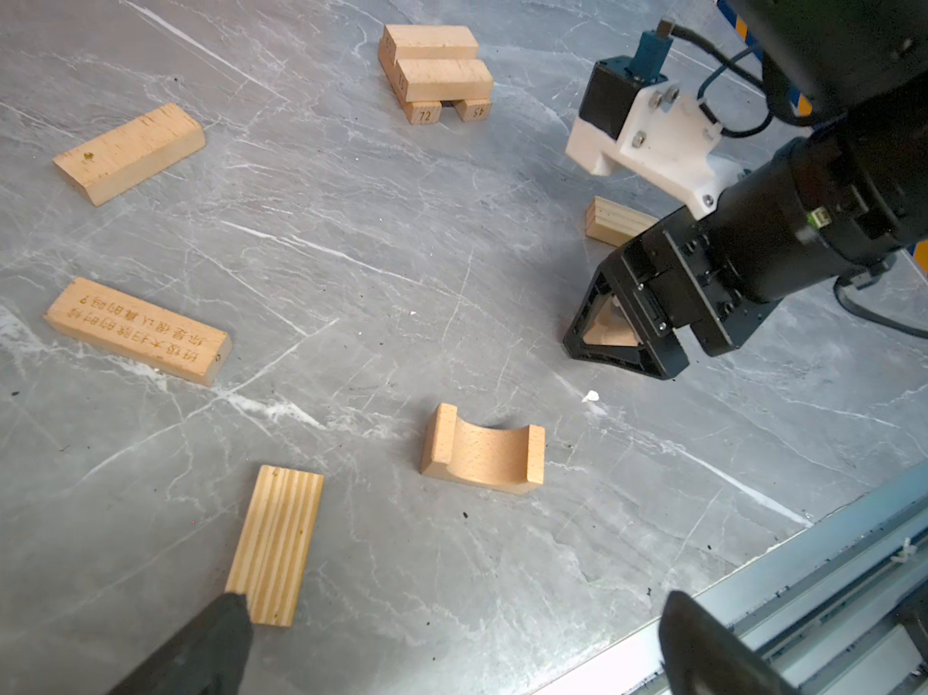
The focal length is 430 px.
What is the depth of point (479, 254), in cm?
30.5
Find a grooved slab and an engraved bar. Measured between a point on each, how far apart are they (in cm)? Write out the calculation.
Grooved slab: at (275, 544), depth ≈ 18.8 cm
Engraved bar: at (138, 330), depth ≈ 20.8 cm
Difference in the image plane ≈ 11.7 cm
Depth difference = 20.8 - 18.8 = 2.0 cm
Straight-line distance = √(difference in the image plane² + depth difference²) = √(11.7² + 2.0²) = 11.9 cm
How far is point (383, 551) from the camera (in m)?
0.213
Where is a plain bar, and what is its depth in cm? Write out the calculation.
Pixel: (129, 153)
Opposite edges: (74, 182), (198, 123)
Size in the image = √((198 - 74)² + (182 - 123)²) = 137 px
True size ≈ 7.4 cm
Distance = focal length · true size / size in the image = 430 · 7.4 / 137 = 23.2 cm
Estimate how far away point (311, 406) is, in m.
0.231
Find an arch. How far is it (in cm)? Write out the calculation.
Pixel: (483, 451)
Opposite edges: (424, 436), (544, 464)
Size in the image = √((544 - 424)² + (464 - 436)²) = 123 px
True size ≈ 6.3 cm
Distance = focal length · true size / size in the image = 430 · 6.3 / 123 = 22.0 cm
